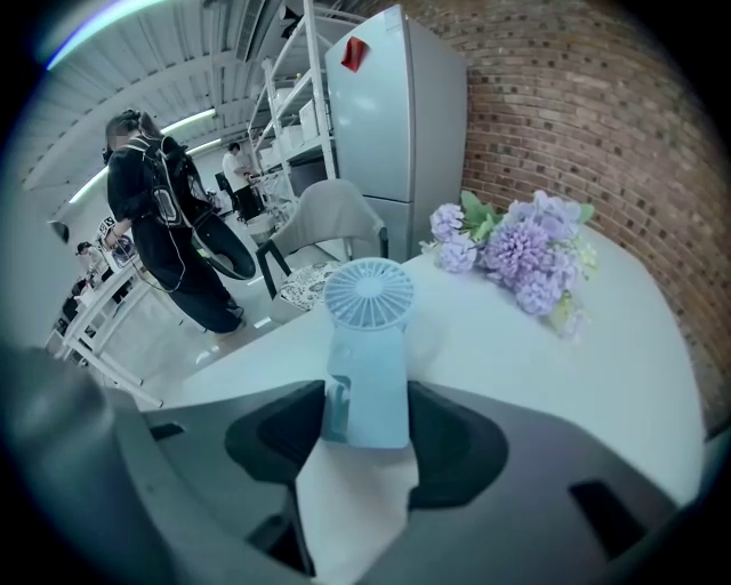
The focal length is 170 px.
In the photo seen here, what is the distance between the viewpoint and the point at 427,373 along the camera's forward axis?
4.70 inches

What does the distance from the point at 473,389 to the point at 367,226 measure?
2.358ft

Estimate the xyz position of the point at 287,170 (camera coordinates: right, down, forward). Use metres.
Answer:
(-0.802, -1.278, 1.443)

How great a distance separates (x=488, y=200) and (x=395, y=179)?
2.231ft

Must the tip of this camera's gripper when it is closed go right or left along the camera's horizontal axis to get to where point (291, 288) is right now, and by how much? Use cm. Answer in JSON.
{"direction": "left", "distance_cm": 29.2}

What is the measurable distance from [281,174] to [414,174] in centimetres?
173.9

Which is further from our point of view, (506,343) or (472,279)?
(472,279)

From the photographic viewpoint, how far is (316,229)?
813 millimetres

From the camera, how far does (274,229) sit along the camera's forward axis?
6.869 ft

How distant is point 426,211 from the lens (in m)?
0.809

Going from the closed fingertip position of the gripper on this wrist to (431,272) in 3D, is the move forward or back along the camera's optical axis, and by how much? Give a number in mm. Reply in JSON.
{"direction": "forward", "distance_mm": 99}

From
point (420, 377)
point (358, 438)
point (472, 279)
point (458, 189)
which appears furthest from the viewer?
point (458, 189)

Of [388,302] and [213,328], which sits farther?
[213,328]

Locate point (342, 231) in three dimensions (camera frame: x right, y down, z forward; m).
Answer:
(-0.120, -0.323, 0.826)

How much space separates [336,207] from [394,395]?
0.844 metres

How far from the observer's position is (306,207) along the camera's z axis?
0.749m

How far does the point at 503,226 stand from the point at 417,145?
2.221 ft

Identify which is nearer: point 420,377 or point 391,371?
point 391,371

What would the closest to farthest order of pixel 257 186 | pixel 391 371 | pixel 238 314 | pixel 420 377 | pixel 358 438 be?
pixel 358 438 < pixel 391 371 < pixel 420 377 < pixel 238 314 < pixel 257 186

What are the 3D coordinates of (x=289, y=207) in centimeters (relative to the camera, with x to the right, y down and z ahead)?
(-91.8, -106.6, 184.1)

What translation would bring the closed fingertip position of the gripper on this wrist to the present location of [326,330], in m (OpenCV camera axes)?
(-0.030, -0.021, 0.049)

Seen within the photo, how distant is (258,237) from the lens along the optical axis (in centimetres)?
196.6

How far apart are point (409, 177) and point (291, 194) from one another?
4.971 ft

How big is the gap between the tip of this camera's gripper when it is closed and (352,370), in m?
0.015

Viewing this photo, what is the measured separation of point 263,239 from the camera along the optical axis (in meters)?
2.015

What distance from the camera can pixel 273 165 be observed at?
1.696m

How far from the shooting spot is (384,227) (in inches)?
25.16
